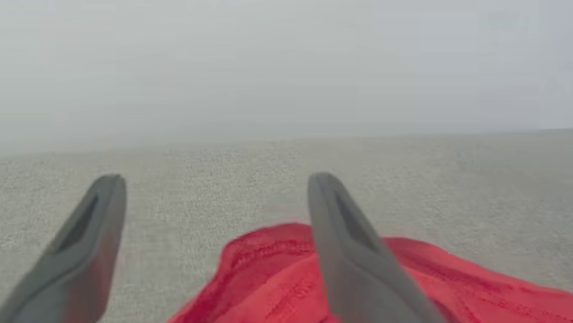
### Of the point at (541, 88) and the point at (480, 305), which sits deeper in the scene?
the point at (541, 88)

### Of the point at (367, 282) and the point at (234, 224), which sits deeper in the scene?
the point at (234, 224)

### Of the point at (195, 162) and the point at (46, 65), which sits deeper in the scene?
the point at (46, 65)

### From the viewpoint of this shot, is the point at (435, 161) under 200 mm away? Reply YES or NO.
NO

